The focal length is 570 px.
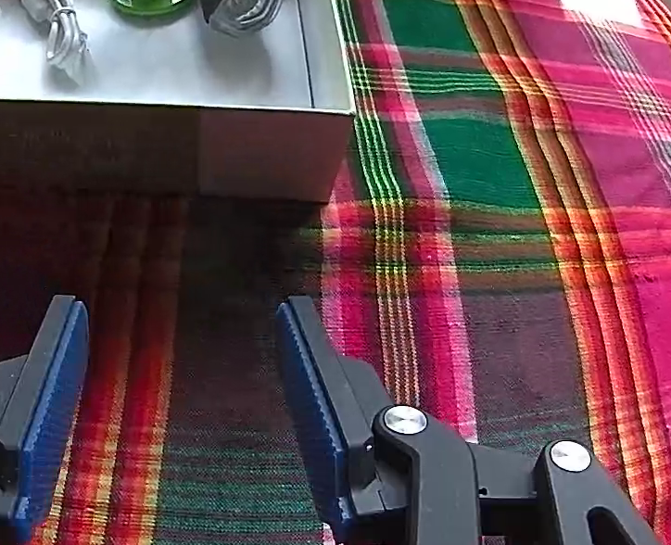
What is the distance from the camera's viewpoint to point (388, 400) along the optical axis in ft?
0.31

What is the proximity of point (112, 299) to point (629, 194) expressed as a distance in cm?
18.1

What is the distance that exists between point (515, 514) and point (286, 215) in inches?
4.06

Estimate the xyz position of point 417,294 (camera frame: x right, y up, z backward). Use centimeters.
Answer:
(2.3, -0.6, -15.5)

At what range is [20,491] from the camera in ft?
0.22

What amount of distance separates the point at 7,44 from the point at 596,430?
231 millimetres

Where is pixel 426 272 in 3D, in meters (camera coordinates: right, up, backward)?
(0.026, -0.001, -0.159)

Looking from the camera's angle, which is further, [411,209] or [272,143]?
[411,209]

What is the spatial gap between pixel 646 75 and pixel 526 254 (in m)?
0.15

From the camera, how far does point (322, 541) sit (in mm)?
119

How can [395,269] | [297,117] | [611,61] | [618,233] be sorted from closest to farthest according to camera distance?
[297,117], [395,269], [618,233], [611,61]

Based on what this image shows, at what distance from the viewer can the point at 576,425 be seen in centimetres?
14.6

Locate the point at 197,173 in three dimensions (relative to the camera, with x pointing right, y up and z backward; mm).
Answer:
(-36, 26, -144)

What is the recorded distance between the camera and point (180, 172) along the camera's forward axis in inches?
5.64

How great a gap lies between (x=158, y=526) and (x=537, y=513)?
0.08 meters

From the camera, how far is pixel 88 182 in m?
0.14

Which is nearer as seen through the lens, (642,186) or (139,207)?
(139,207)

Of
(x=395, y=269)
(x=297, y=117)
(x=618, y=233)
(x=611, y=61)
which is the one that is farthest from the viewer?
(x=611, y=61)

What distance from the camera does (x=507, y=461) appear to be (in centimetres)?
8.7

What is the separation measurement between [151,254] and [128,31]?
9.4cm

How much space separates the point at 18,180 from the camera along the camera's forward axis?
13.8cm

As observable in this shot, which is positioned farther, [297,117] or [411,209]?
[411,209]

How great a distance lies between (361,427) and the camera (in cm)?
8.5
